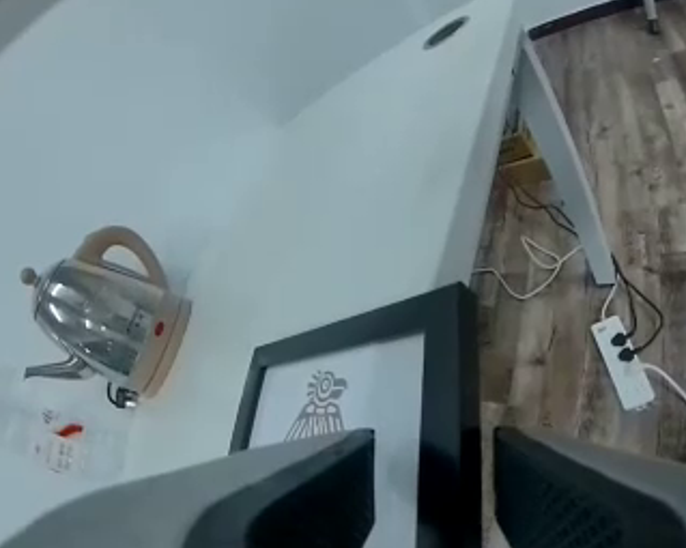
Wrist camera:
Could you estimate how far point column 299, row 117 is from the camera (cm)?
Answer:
Roughly 62.2 cm.
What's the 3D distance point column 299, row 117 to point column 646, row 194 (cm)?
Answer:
Roughly 98.9 cm.
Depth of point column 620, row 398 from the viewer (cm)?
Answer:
Roughly 51.5 cm.
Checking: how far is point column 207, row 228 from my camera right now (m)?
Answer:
Roughly 0.649 m.
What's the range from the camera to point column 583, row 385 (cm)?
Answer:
Roughly 61.0 cm.
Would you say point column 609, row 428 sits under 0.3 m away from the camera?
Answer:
No.
